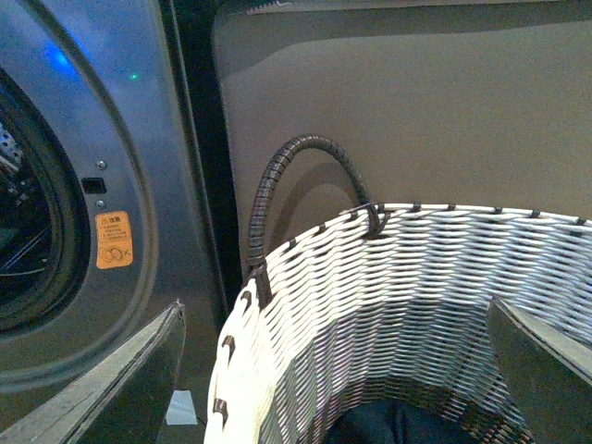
Q1. does the tool need to go right to center on the white woven basket @ <388, 287>
A1. Yes.

Q2. To line the hand up with the dark navy clothes @ <388, 427>, how far left or right, and how far up or down? Use cm.
A2. 10.9 to the right and 38.7 down

Q3. How far to go forward till I'm level with the white woven basket @ <388, 287>? Use cm. Leave out the unit.
A3. 23.1

Q4. Along the direction of approach, how far does the dark navy clothes @ <388, 427> lie ahead of the tips? Use cm. Leave out the unit.
A4. 20.1

